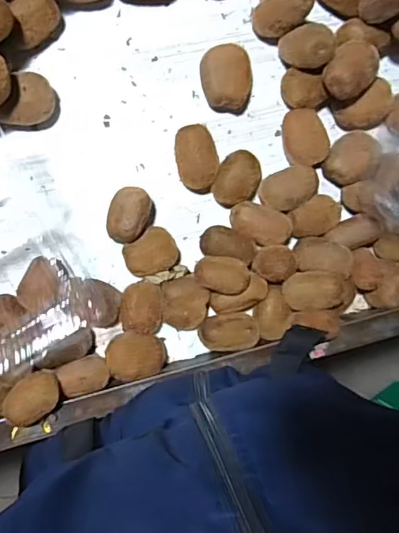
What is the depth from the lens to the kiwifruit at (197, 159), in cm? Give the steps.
Edges: (188, 124), (205, 194)
Real span parallel to the image plane ≈ 7.3 cm
Apparent span = sqrt((205 - 188)^2 + (194 - 124)^2) = 72 px
Focal length ≈ 490 px
Distance from the camera = focal length * real span / apparent span = 490 * 7.3 / 72 = 49.7 cm
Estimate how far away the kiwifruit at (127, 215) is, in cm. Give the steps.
Edges: (130, 186), (130, 243)
Real span parallel to the image plane ≈ 5.7 cm
Apparent span = 243 - 186 = 57 px
Distance from the camera = focal length * real span / apparent span = 490 * 5.7 / 57 = 49.0 cm
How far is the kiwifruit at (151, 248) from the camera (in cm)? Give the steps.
Edges: (129, 272), (173, 238)
Real span parallel to the image plane ≈ 5.6 cm
Apparent span = sqrt((173 - 129)^2 + (272 - 238)^2) = 56 px
Distance from the camera = focal length * real span / apparent span = 490 * 5.6 / 56 = 49.0 cm
